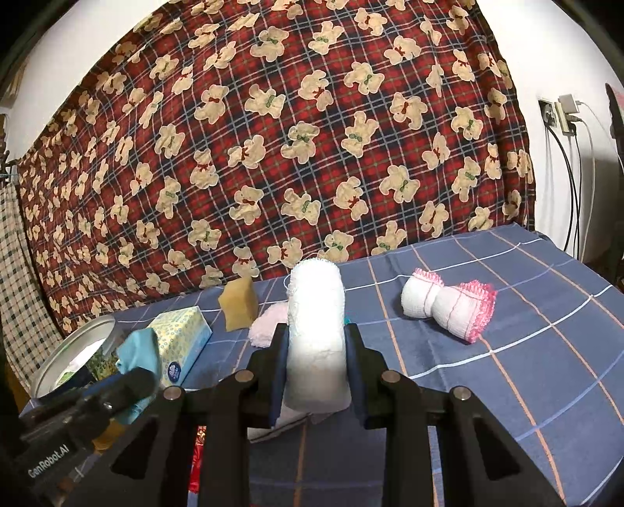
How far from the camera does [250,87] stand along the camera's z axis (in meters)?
0.323

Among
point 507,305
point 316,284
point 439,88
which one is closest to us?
point 316,284

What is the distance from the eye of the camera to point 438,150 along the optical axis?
0.363 m

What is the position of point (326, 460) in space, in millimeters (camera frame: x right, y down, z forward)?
(8, 142, 135)

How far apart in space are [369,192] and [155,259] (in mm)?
488

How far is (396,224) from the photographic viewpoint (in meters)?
0.435

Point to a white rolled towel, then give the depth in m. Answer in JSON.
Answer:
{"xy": [316, 332], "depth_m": 0.106}

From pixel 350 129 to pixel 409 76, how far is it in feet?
0.539

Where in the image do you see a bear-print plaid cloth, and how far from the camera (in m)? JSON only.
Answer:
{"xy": [293, 156], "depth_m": 0.386}

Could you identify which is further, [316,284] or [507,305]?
[507,305]

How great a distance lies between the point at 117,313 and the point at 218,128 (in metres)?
0.628

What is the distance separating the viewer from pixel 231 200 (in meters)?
0.417

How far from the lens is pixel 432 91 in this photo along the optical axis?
307 mm

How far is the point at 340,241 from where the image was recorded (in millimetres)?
458

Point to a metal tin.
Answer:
[78,351]

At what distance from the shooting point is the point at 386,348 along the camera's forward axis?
231mm

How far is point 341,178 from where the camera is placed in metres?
0.408

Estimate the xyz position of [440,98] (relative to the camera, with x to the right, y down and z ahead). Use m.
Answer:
(0.234, -0.317, 0.315)

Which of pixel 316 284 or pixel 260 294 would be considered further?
pixel 260 294

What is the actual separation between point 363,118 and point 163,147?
0.385 m
